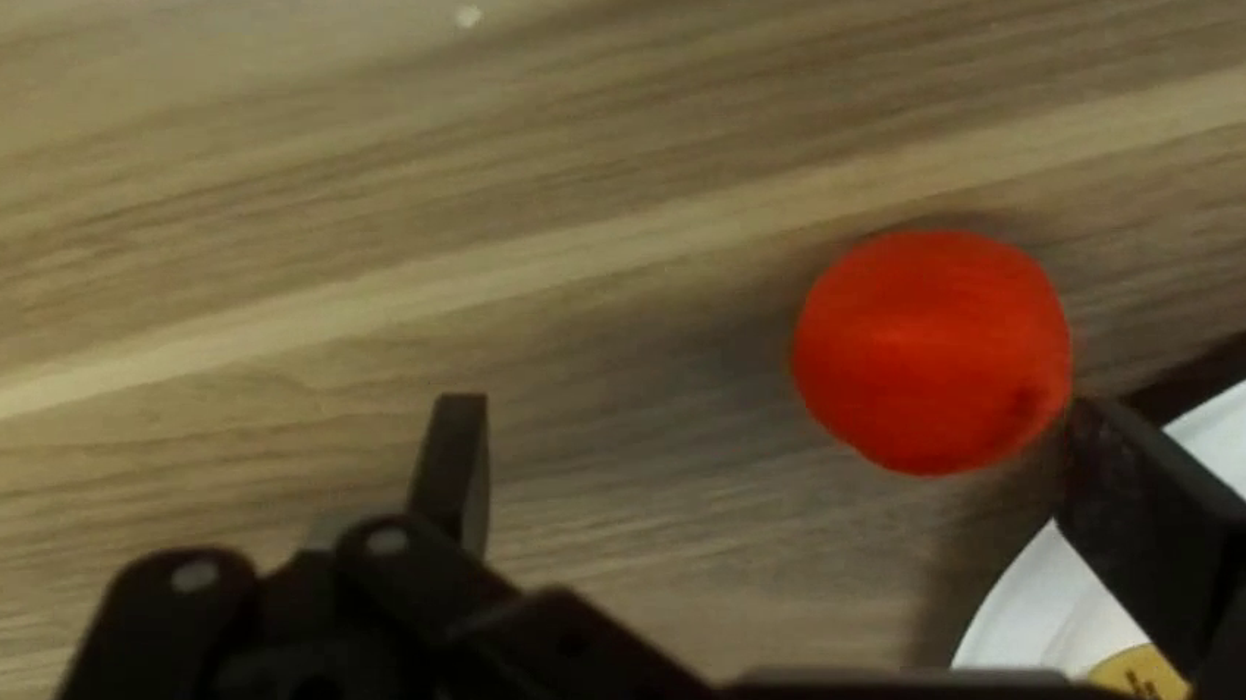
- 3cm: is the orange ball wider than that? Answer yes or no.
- yes
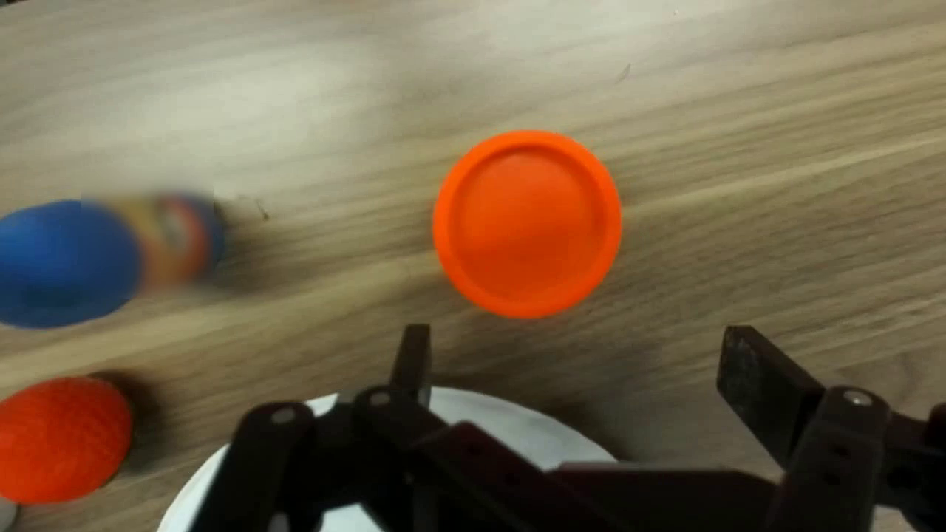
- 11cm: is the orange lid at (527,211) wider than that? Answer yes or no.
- no
